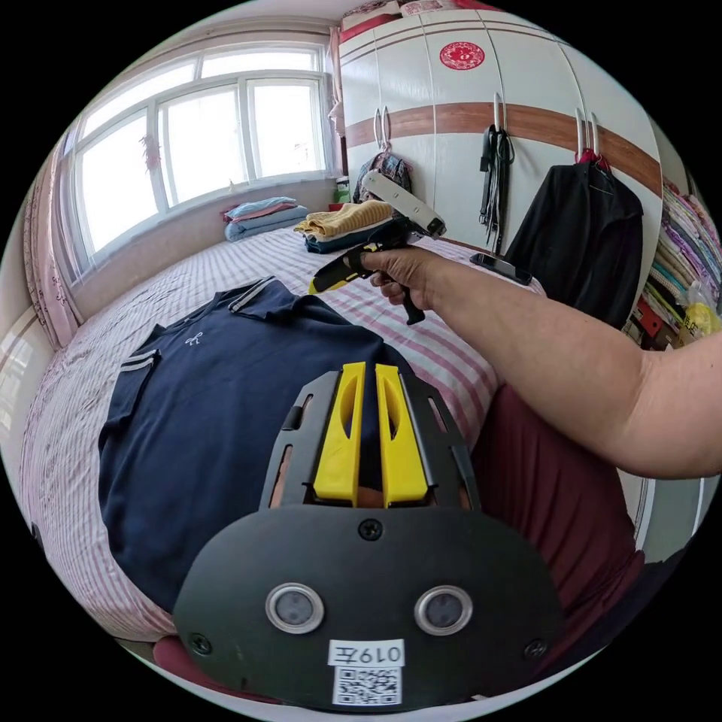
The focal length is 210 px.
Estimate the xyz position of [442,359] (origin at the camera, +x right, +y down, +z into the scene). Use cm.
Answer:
(15.8, -1.3, 40.7)

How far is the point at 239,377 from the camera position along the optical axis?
41.6cm

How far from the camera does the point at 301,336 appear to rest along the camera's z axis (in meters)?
0.503

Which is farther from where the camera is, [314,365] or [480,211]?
[480,211]

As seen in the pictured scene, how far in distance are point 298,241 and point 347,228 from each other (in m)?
0.522

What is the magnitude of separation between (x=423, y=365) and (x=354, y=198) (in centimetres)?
268.3

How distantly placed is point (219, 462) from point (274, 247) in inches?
56.27

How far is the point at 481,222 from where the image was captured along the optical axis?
1.500m

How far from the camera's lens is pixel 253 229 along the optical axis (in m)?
1.743

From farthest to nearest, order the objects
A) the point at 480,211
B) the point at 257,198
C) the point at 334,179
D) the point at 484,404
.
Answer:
the point at 334,179, the point at 257,198, the point at 480,211, the point at 484,404

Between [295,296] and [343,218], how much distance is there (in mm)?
698

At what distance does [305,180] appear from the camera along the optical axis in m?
2.269

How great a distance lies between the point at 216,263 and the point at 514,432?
5.954 feet

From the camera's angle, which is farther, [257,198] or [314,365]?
[257,198]

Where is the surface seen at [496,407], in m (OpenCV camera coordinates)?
(0.278, 0.085, 0.387)

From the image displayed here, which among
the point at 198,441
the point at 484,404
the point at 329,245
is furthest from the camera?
the point at 329,245

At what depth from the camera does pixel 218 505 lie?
22.4cm

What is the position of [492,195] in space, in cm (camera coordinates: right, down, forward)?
(110.3, -145.9, 125.8)

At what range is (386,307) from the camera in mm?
569

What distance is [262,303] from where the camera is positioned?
2.082ft

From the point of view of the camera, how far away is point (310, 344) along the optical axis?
478mm

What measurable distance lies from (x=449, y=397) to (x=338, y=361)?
0.220 metres

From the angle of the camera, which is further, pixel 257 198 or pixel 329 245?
pixel 257 198
